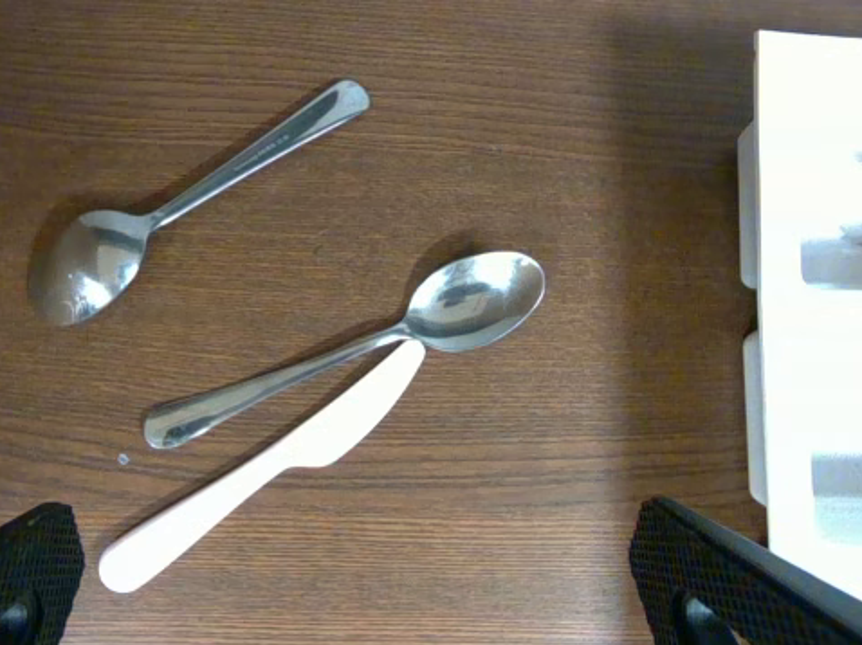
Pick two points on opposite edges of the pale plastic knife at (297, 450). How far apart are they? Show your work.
Real size ~ 17.1 cm
Endpoints: (105, 583), (417, 368)
Apparent size = sqrt((417 - 105)**2 + (583 - 368)**2) = 379 px
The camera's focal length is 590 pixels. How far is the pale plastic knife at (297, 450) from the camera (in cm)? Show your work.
Depth = focal length * real size / apparent size = 590 * 17.1 / 379 = 26.6 cm
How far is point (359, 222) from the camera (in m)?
0.28
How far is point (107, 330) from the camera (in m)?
0.27
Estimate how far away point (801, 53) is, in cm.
24.7
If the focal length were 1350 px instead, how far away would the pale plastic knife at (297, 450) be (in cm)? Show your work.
Depth = focal length * real size / apparent size = 1350 * 17.1 / 379 = 60.9 cm
